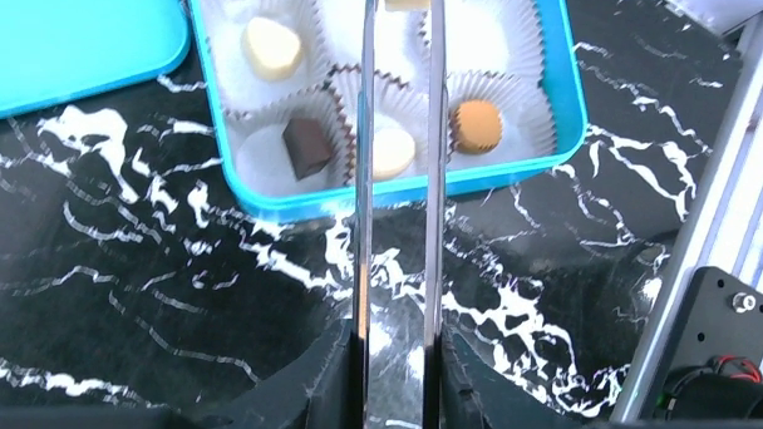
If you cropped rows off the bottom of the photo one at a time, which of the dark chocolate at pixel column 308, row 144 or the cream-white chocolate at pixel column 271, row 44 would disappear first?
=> the dark chocolate
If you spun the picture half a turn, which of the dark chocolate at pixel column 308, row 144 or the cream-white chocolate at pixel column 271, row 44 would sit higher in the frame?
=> the dark chocolate
